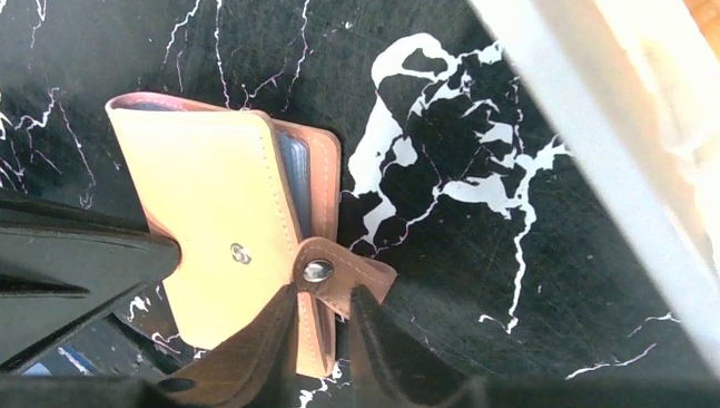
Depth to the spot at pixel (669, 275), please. 120 mm.
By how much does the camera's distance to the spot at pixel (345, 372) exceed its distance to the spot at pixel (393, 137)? 59 mm.
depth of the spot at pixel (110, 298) 168 mm.
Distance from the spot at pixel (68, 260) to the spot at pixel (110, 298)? 22 mm.
